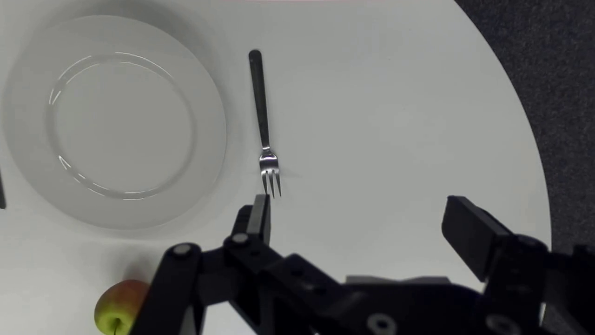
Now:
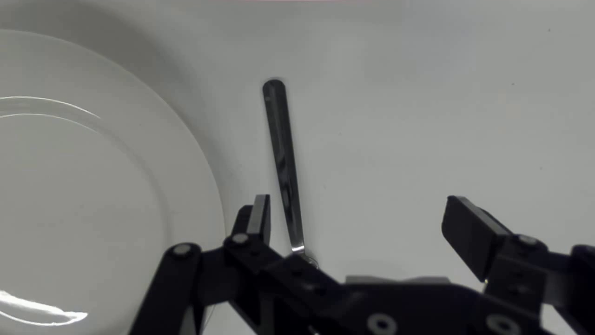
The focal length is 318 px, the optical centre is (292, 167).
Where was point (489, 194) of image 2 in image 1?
[375, 121]
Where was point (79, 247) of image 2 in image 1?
[145, 139]
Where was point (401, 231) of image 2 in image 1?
[325, 140]
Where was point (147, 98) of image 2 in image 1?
[187, 57]
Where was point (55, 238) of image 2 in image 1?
[132, 134]
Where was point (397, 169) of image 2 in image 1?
[323, 104]
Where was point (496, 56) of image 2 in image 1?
[380, 42]
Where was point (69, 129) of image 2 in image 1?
[142, 72]
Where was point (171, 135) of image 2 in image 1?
[199, 77]
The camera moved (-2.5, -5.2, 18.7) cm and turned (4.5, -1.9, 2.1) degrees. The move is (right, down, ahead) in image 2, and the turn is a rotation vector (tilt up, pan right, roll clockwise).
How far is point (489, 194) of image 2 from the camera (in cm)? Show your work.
Match in image 1: (375, 121)
Lens distortion: small
With the camera's turn undone = (375, 121) rotated by (-4.5, 1.9, -2.1) degrees = (384, 143)
Parallax in x = 384 - 489 = -105 px
Pixels from centre = 384 - 292 = 92 px
Depth = (focal length * move right - pixels from centre * move ahead) / parallax = (318 * (-2.5) - 92 * 18.7) / (-105) = (-795 - 1720.4) / (-105) = -2515.4 / (-105) = 24.0 cm
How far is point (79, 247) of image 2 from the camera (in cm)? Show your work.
Match in image 1: (145, 139)
Lens distortion: small
With the camera's turn undone = (145, 139) rotated by (-4.5, 1.9, -2.1) degrees = (158, 169)
Parallax in x = 158 - 79 = 79 px
Pixels from centre = 158 - 292 = -134 px
Depth = (focal length * move right - pixels from centre * move ahead) / parallax = (318 * (-2.5) - (-134) * 18.7) / 79 = (-795 - (-2505.8)) / 79 = 1710.8 / 79 = 21.7 cm
